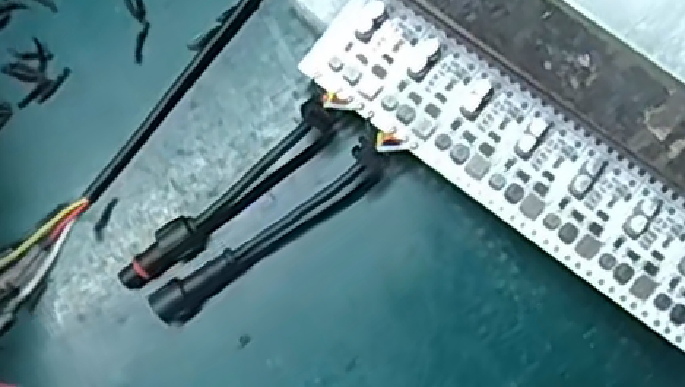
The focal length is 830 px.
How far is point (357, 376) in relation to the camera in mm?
300

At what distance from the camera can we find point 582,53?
272 mm

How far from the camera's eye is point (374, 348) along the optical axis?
30.2 centimetres

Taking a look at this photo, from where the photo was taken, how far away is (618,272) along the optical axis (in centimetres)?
28.4

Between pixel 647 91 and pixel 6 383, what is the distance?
0.24m

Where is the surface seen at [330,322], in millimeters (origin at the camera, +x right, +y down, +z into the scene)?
(-4, 47, 303)

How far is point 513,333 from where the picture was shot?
0.30 m

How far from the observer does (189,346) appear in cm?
30.1

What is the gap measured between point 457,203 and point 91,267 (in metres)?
0.13

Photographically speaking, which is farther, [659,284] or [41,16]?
[41,16]

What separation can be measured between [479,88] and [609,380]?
0.379 ft

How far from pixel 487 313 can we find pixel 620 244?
0.05 metres

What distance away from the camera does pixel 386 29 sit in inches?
11.64

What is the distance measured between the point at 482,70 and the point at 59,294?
170 millimetres

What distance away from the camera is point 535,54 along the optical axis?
0.28 meters

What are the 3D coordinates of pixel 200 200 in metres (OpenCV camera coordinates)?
(-0.052, 0.003, 0.308)

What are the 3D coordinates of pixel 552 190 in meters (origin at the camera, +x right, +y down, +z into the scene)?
(0.074, -0.001, 0.289)

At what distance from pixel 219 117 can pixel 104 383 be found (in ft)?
0.34

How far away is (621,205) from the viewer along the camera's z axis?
11.36 inches
